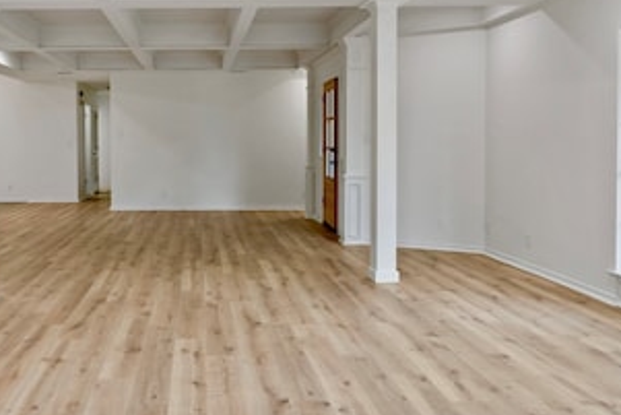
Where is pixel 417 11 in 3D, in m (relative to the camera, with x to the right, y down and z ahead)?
(1.19, -2.32, 6.25)

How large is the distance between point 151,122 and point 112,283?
5462 millimetres

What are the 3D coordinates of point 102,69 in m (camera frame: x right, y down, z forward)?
(-3.90, -2.57, 8.92)

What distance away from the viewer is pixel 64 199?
1014cm

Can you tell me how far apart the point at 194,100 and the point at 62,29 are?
3.36 metres

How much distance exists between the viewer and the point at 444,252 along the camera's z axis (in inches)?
259

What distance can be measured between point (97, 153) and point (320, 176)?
657 cm

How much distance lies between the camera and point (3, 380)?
2723mm

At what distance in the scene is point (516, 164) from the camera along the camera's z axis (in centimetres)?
595

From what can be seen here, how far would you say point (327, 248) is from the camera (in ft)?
21.8

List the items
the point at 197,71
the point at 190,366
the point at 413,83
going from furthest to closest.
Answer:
the point at 197,71 → the point at 413,83 → the point at 190,366

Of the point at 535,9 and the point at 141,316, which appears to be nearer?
the point at 141,316

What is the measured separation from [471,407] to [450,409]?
112 mm

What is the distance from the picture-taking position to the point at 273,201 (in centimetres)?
999

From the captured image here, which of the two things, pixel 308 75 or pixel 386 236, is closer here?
pixel 386 236

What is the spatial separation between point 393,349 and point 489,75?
3885mm

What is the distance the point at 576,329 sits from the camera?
4.21 metres

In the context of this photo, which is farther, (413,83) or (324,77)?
(324,77)

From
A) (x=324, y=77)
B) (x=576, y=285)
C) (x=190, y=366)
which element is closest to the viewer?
(x=190, y=366)

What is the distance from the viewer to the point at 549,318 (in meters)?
4.40

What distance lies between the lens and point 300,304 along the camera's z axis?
14.4 ft

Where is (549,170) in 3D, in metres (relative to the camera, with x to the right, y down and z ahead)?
(2.16, -0.40, 5.48)

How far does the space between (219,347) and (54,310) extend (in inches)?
59.1
